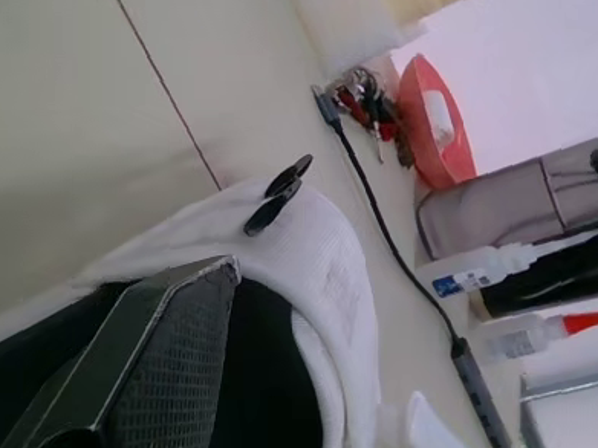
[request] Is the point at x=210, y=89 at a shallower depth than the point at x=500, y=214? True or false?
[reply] true
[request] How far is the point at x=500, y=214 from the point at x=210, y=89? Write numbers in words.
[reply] thirty centimetres
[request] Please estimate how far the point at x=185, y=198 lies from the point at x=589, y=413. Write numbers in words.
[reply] eighty-six centimetres
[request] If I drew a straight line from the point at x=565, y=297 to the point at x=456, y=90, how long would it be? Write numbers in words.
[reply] twenty-nine centimetres
